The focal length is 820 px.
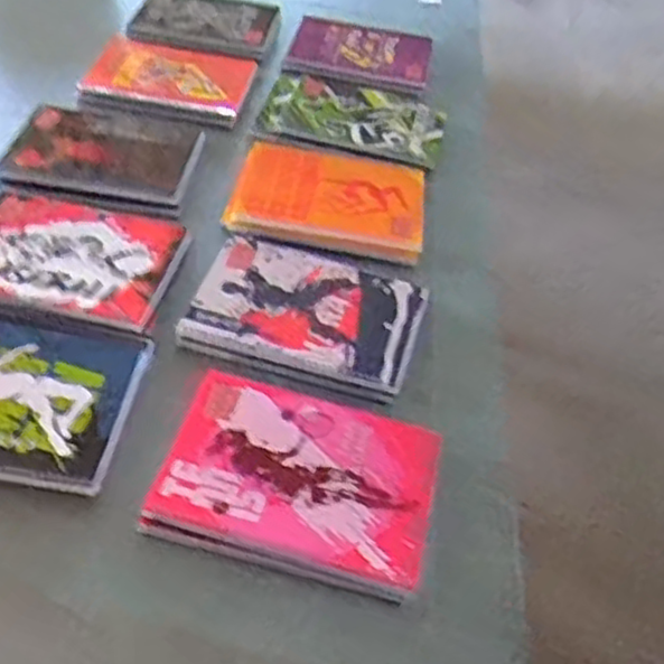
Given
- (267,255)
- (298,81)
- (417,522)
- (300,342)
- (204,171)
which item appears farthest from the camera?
(298,81)

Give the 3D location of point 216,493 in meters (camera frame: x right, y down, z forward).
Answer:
(-0.084, 0.117, 0.589)

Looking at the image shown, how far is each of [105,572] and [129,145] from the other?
519 mm

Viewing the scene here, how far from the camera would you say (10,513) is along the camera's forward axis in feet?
1.851

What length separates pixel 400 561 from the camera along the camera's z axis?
0.576 meters

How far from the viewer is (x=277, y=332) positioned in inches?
28.48

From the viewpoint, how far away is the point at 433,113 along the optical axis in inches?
42.99

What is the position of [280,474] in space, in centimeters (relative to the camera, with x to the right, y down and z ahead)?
(-3.9, 10.7, 61.3)

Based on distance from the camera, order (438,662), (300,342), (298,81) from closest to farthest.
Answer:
(438,662) < (300,342) < (298,81)

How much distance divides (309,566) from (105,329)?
27.5 centimetres

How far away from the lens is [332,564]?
570 millimetres

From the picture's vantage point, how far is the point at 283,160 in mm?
921

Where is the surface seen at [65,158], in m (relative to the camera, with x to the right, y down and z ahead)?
(-0.294, -0.192, 0.883)

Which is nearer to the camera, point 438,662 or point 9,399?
point 438,662

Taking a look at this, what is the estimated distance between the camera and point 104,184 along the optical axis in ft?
2.830

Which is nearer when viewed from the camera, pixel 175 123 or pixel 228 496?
pixel 228 496

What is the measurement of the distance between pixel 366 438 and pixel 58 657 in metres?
0.275

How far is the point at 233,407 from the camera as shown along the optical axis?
2.141ft

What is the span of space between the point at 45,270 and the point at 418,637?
458 millimetres

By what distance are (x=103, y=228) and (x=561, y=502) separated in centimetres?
163.8

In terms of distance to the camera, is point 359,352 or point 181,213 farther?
point 181,213

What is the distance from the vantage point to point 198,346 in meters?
0.712

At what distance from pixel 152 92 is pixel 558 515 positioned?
1566 millimetres
